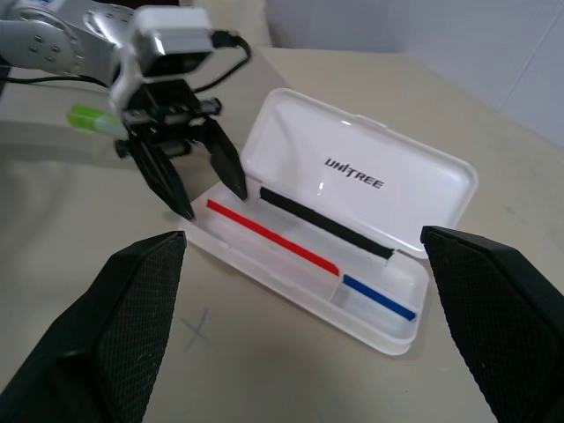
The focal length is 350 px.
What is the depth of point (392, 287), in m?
0.27
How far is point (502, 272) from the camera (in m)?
0.07
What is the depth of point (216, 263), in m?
0.26
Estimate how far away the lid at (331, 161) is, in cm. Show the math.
True size ~ 19.2 cm
Opposite edges: (255, 126), (458, 219)
Apparent size = sqrt((458 - 255)**2 + (219 - 126)**2) = 223 px
Depth = focal length * true size / apparent size = 350 * 19.2 / 223 = 30.1 cm
